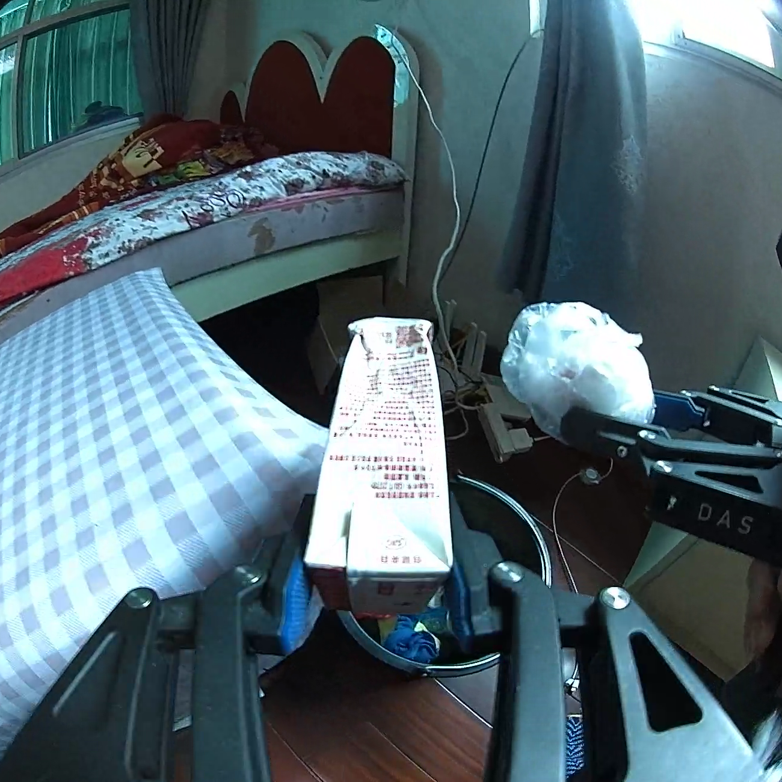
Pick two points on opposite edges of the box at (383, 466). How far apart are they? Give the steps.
Actual size ≈ 3.5 cm
Edge pixels: (322, 466), (446, 466)
Apparent size = 446 - 322 = 124 px
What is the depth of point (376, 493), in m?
0.096
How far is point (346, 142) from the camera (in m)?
0.920
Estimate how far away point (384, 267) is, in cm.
102.6
